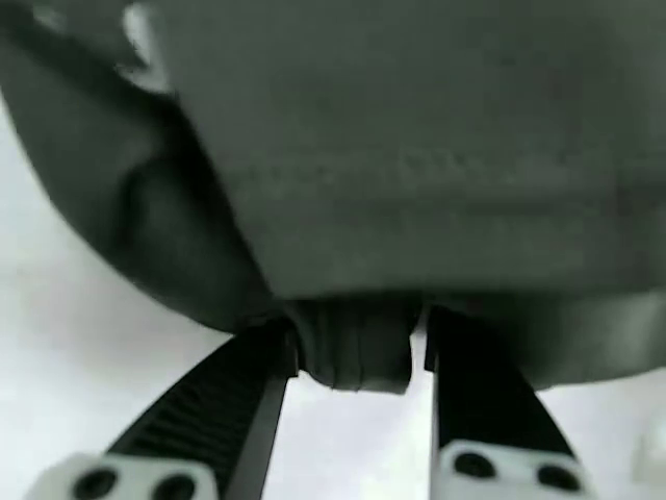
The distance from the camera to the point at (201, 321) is 123 mm.
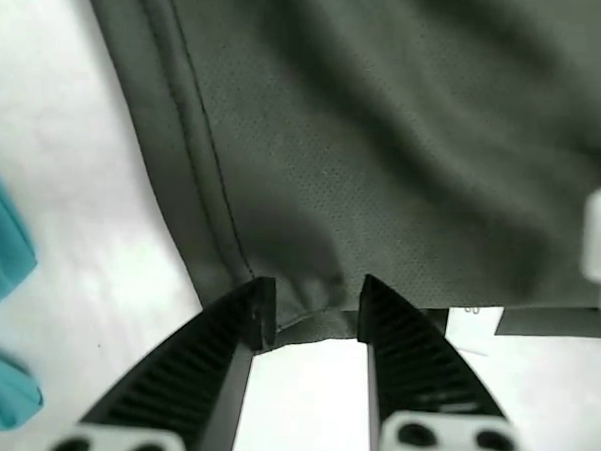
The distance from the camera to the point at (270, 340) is 124 mm.
